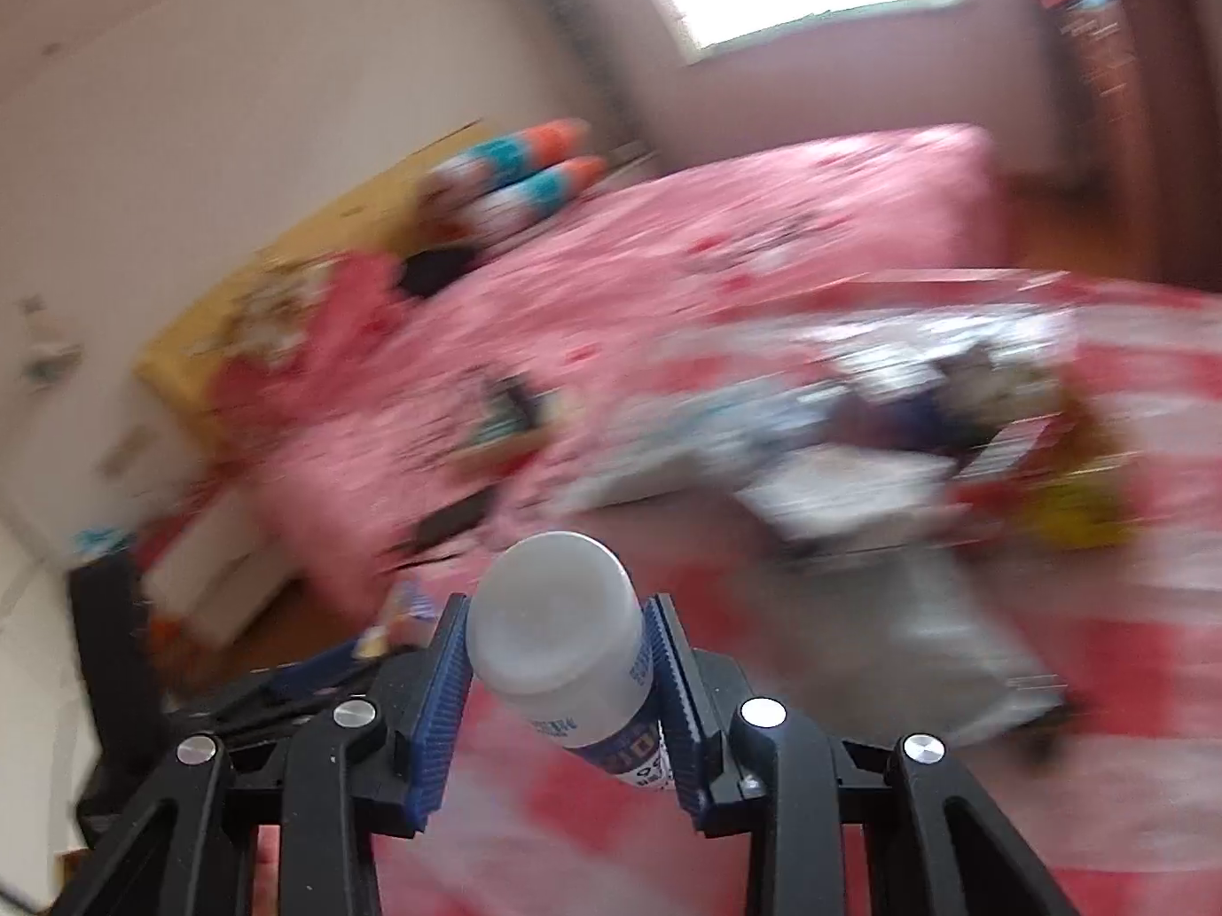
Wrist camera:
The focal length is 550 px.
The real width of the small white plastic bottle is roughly 3 centimetres.
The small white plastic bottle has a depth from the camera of 10 centimetres.
